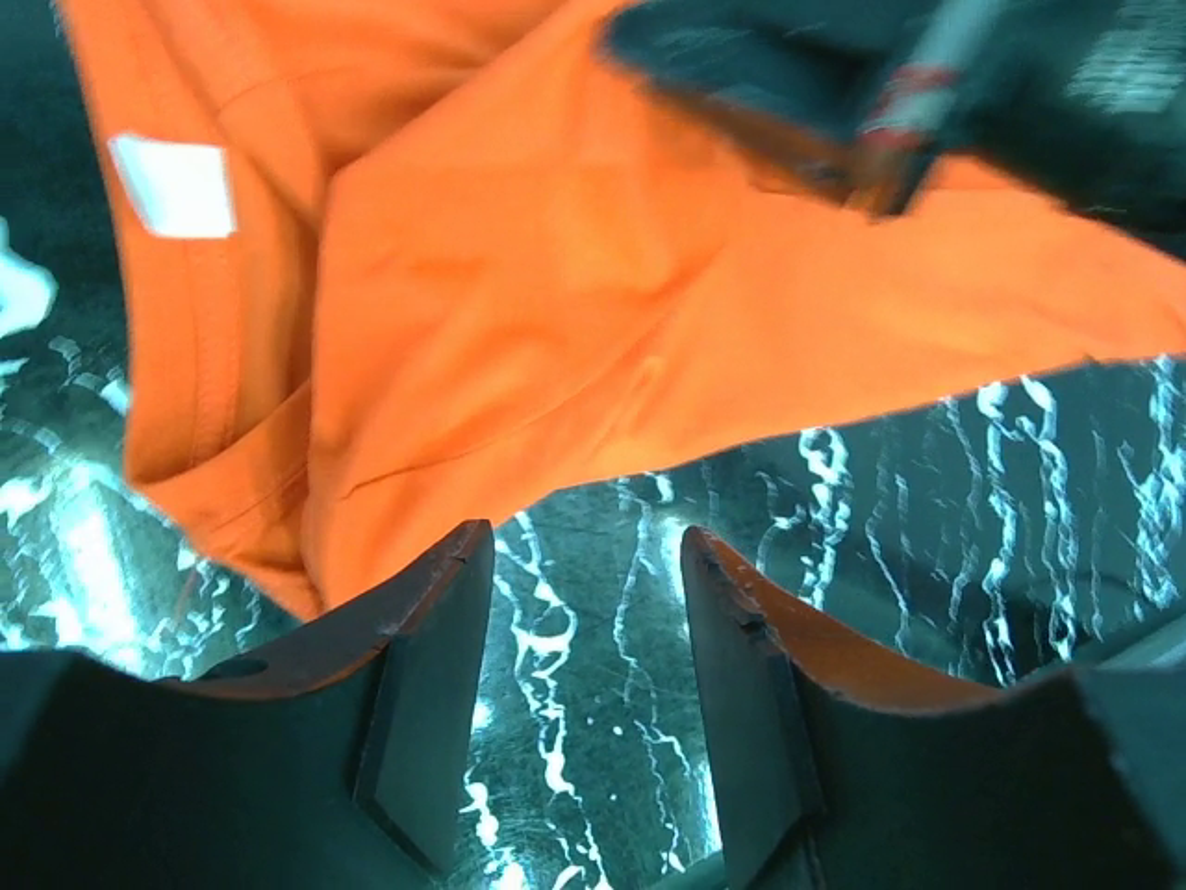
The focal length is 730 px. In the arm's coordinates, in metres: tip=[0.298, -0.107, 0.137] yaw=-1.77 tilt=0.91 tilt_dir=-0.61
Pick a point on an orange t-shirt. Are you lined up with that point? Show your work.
Orange t-shirt: pixel (447, 279)
Spot straight below the gripper: (450, 494)
Offset right in the picture ≈ -0.002 m
Offset up in the picture ≈ 0.070 m
Picture right, in the arm's axes = (cos(yaw), sin(yaw)) = (cos(-1.77), sin(-1.77)) = (-0.198, -0.980)
Picture up, in the arm's axes = (-sin(yaw), cos(yaw)) = (0.980, -0.198)
Move = offset right × picture right + offset up × picture up = -0.002 × (-0.198, -0.980) + 0.070 × (0.980, -0.198) = (0.069, -0.012) m
New position = tip + move = (0.298, -0.107) + (0.069, -0.012) = (0.367, -0.119) m
Distance to move = √(0.069² + (-0.012)²) = 0.070 m
Lined up (within 0.02 m)? 0.070 ≥ 0.02, so no
